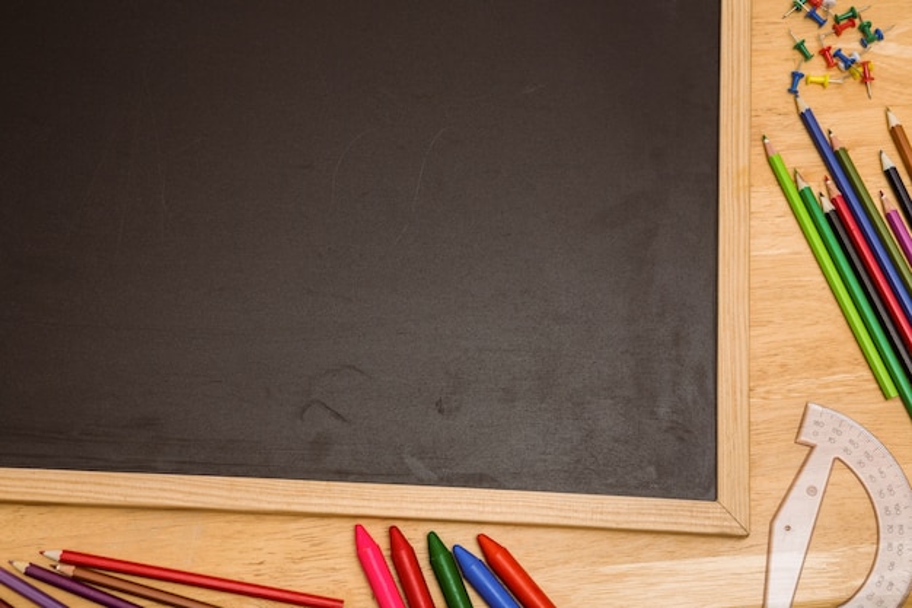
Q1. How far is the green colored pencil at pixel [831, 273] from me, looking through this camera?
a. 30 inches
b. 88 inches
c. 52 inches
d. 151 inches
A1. a. 30 inches

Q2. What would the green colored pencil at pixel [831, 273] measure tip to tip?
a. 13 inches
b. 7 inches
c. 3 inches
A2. b. 7 inches

